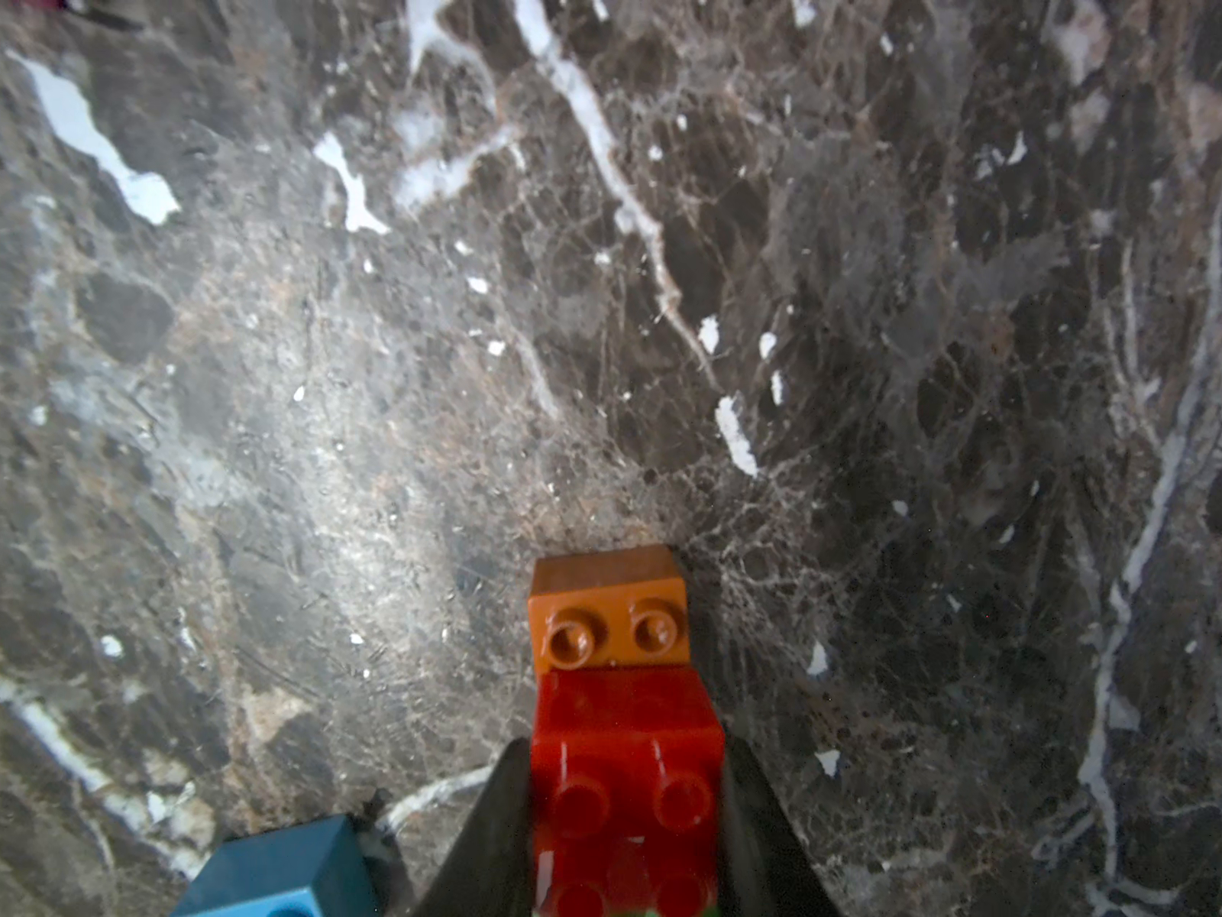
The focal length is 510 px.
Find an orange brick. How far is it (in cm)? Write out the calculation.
Pixel: (606, 603)
Opposite edges: (528, 614), (685, 603)
Size in the image = √((685 - 528)² + (614 - 603)²) = 157 px
Physical size ≈ 3.1 cm
Depth = focal length · physical size / size in the image = 510 · 3.1 / 157 = 10.1 cm
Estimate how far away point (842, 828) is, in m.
0.142
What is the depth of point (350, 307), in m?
0.105
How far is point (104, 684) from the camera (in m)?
0.117
